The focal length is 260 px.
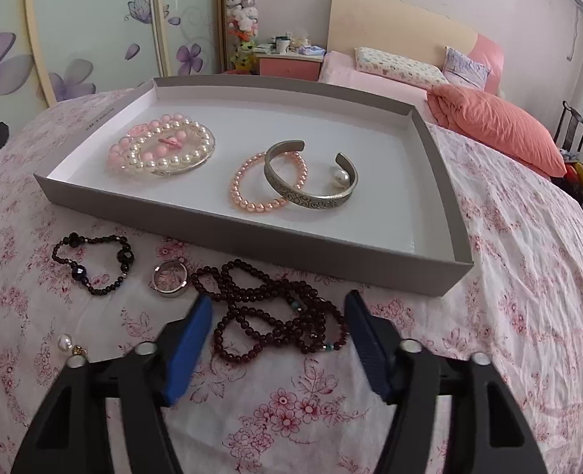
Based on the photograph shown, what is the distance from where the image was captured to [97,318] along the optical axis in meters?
0.107

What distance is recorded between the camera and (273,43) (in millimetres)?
1568

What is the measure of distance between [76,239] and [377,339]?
18.8cm

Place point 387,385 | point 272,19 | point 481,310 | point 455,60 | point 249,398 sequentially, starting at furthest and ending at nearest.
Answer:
point 272,19 → point 455,60 → point 481,310 → point 249,398 → point 387,385

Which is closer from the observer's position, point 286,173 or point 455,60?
point 286,173

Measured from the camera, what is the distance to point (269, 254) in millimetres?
130

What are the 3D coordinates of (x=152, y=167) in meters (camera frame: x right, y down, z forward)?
(-0.103, -0.052, 0.166)

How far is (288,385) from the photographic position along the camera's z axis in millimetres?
101

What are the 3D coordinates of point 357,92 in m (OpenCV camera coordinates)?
(0.072, -0.154, 0.237)

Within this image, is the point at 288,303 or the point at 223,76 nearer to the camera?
the point at 288,303

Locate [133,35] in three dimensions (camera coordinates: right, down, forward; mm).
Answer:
(-784, -1025, 805)

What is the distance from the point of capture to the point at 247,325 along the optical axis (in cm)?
11.4

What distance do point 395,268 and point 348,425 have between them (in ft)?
0.254

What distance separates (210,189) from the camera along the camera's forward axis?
0.172 metres

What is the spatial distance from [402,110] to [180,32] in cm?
166.0

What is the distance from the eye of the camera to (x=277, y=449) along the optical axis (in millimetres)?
82

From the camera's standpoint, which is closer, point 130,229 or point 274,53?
point 130,229

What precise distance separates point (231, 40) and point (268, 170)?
2.086 m

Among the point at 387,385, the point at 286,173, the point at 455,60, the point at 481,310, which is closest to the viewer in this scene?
the point at 387,385

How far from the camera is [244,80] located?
0.249 m

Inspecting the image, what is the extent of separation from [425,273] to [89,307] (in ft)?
0.602

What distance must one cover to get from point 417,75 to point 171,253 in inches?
68.05

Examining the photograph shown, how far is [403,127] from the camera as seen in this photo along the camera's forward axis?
0.240m
